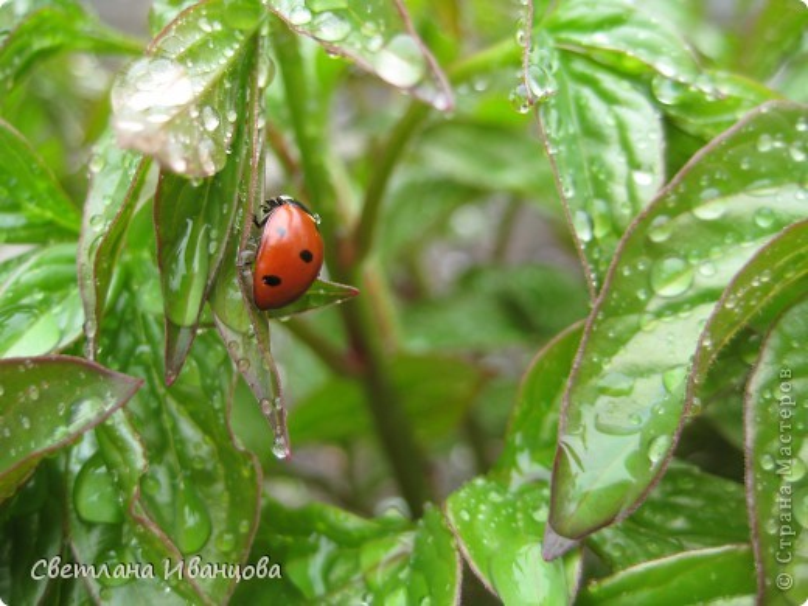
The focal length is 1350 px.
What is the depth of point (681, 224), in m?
0.08
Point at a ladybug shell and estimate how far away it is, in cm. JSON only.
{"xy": [286, 257], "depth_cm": 8.6}
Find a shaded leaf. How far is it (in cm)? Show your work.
Pixel: (198, 226)
Opposite edges: (167, 378), (254, 39)
Apparent span = √((254 - 167)² + (378 - 39)²) = 350 px
Real span ≈ 2.1 cm
Depth = focal length · real span / apparent span = 1350 · 2.1 / 350 = 8.1 cm
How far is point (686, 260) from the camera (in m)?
0.08
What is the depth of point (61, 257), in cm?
9.5
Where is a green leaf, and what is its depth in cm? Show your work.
Pixel: (602, 154)
Opposite edges: (589, 61), (599, 288)
Apparent span = √((599 - 589)² + (288 - 61)²) = 227 px
Real span ≈ 1.5 cm
Depth = focal length · real span / apparent span = 1350 · 1.5 / 227 = 8.9 cm
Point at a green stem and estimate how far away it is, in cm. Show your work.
Pixel: (362, 306)
Opposite edges: (278, 27), (418, 511)
Apparent span = √((418 - 278)² + (511 - 27)²) = 504 px
Real span ≈ 4.5 cm
Depth = focal length · real span / apparent span = 1350 · 4.5 / 504 = 12.1 cm
